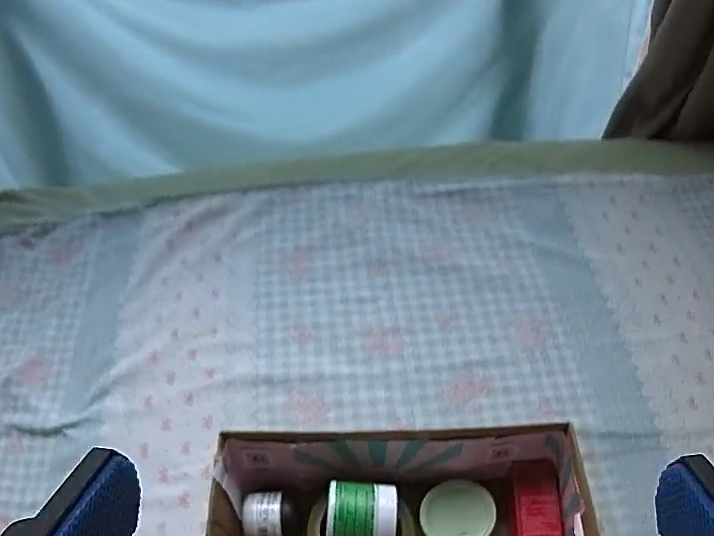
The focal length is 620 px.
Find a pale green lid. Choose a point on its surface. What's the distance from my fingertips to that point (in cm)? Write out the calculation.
Where the fingertips would meet: at (397, 444), depth ≈ 13.1 cm
Pale green lid: at (457, 512), depth ≈ 51.5 cm
Ahead = object depth - fingertip depth = 51.5 - 13.1 = 38.4 cm
Right of the fingertips ≈ 5.2 cm
Down from the fingertips ≈ 16.6 cm
Distance = sqrt(ahead^2 + right^2 + down^2) = sqrt(38.4^2 + 5.2^2 + 16.6^2) = 42.2 cm
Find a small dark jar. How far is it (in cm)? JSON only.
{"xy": [269, 515], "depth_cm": 49.4}
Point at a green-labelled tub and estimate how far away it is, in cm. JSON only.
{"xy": [363, 521], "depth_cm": 45.8}
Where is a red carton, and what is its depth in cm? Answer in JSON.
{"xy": [538, 526], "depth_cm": 50.2}
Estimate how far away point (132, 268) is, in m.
0.752
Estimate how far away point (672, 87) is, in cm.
90.3
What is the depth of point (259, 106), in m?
1.049
